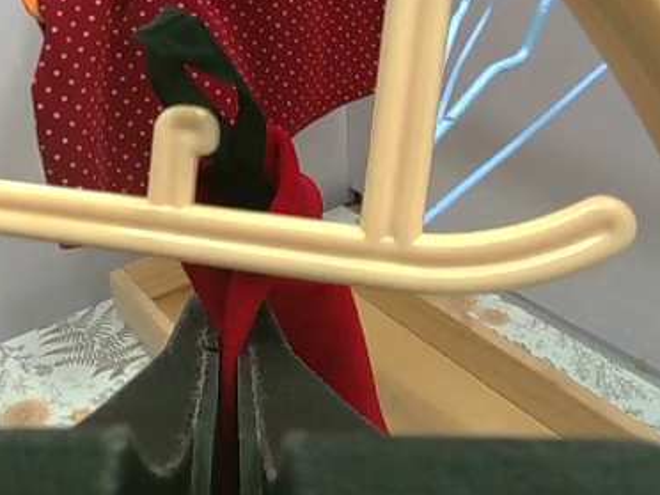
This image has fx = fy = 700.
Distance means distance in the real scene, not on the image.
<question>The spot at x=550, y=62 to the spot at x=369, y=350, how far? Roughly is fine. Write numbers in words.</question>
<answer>three hundred twenty-three millimetres</answer>
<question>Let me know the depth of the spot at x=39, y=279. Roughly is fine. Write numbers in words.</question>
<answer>seven hundred thirty-two millimetres</answer>
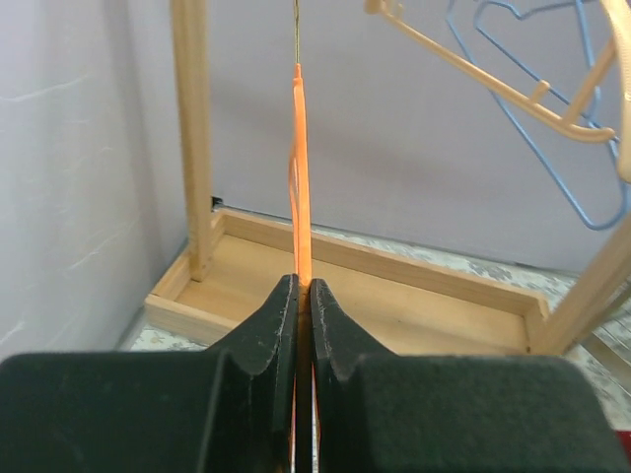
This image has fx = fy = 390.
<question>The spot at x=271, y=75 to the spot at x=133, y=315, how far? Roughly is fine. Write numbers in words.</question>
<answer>four hundred forty-five millimetres</answer>
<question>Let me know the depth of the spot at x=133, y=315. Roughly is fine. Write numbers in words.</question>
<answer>five hundred ninety-four millimetres</answer>
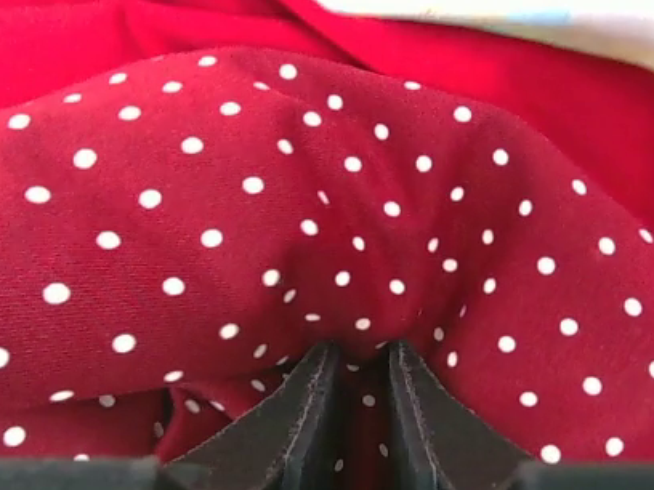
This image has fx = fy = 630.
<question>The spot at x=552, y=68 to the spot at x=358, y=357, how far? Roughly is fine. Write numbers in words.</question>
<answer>eighty-eight millimetres</answer>
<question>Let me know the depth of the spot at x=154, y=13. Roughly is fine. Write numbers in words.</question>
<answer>one hundred sixty millimetres</answer>
